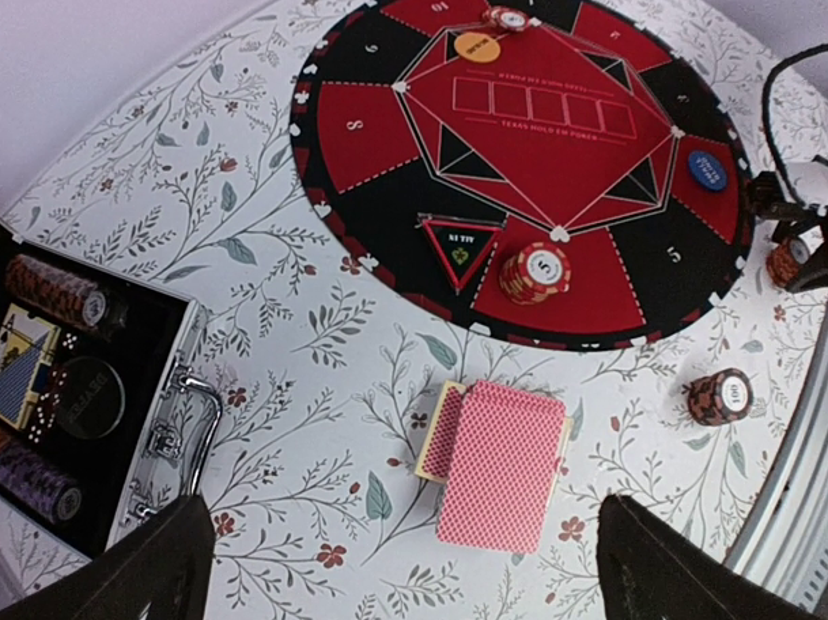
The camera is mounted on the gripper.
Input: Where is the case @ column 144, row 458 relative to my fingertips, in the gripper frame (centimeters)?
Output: left: 17.3 centimetres, down: 12.6 centimetres and forward: 12.8 centimetres
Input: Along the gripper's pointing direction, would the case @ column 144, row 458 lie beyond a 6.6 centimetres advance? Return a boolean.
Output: true
